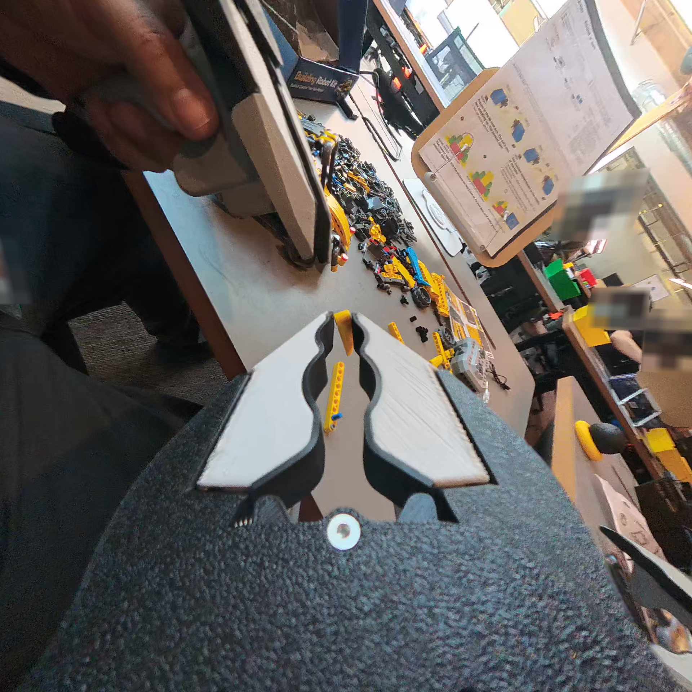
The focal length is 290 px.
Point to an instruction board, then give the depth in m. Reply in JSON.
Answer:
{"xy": [505, 150], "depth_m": 0.604}

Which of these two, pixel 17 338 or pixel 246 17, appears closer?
pixel 246 17

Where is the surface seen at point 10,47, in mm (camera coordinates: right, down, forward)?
(-156, -139, 135)

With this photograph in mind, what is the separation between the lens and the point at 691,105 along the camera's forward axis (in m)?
4.15

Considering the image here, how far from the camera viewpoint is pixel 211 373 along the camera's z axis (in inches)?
35.39

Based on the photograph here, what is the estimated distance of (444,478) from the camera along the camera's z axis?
2.55 inches

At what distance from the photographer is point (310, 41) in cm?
45.3

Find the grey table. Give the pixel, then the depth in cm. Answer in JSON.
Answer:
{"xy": [262, 296], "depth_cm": 26.8}

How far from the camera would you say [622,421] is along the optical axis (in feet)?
4.97

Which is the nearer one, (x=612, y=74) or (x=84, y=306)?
(x=84, y=306)

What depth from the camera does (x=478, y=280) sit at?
10.619ft

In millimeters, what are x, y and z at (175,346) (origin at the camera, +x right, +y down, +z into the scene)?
(-503, 1, 855)

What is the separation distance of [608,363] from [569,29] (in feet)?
7.02

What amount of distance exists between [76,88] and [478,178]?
67.1 centimetres

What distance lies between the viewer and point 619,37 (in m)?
4.38

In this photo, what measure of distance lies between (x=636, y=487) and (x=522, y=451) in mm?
929

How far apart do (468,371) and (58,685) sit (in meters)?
0.45

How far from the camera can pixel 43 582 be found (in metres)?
0.18

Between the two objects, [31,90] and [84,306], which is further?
[84,306]
